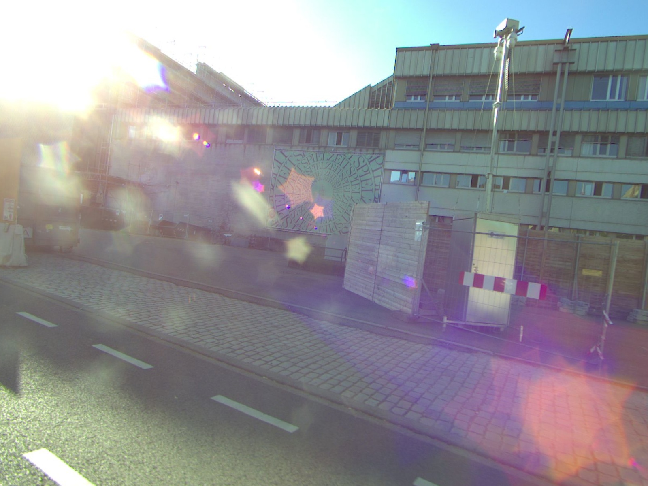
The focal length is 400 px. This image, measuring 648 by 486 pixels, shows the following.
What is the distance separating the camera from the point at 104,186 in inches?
1602

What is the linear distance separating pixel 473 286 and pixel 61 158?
47.3 meters

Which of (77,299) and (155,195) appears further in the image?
(155,195)

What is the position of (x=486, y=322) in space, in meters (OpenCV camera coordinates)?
(3.09, 1.47, 7.42)

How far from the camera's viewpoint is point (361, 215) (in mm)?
11617

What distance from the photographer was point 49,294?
24.9ft

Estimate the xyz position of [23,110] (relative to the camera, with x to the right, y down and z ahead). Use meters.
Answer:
(-32.66, -13.81, 45.67)

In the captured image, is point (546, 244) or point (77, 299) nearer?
point (77, 299)

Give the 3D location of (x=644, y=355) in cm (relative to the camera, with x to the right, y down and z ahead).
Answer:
(617, 208, 732)

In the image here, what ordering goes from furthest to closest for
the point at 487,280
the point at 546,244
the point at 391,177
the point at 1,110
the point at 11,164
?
the point at 1,110
the point at 391,177
the point at 546,244
the point at 11,164
the point at 487,280

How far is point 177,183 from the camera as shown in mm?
37445

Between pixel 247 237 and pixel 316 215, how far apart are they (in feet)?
18.3

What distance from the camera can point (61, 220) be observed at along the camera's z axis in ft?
45.3

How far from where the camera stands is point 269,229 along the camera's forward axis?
33.4 m

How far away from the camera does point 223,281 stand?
439 inches

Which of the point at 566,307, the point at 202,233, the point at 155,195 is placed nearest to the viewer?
the point at 566,307

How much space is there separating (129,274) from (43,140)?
1671 inches

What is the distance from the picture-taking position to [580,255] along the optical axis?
12874mm

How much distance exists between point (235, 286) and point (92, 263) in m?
5.09

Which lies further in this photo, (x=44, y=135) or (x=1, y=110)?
(x=1, y=110)

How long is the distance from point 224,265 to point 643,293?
46.3 ft

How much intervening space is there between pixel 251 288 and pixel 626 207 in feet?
80.4

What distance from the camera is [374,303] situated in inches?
389
